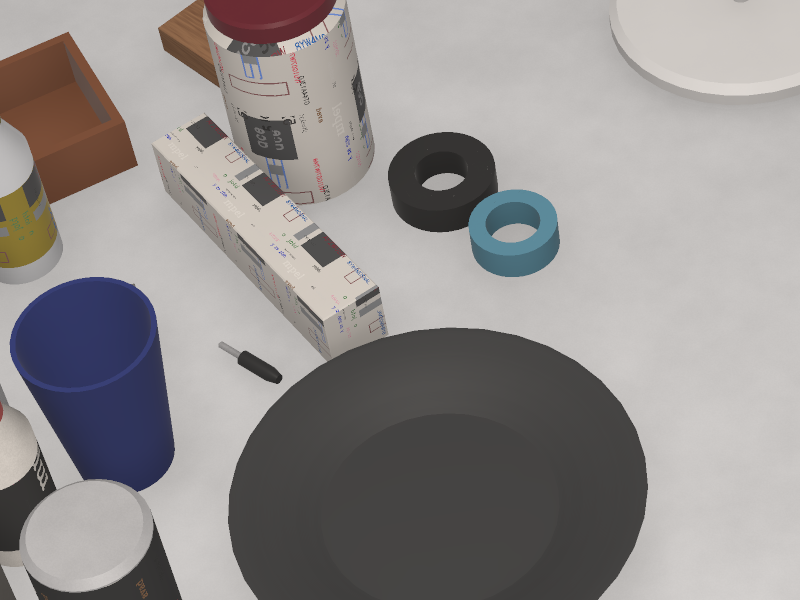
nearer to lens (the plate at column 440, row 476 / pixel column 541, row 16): the plate at column 440, row 476
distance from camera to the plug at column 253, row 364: 1.36m
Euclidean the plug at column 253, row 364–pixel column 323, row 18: 0.20m
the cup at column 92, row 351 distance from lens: 1.32m
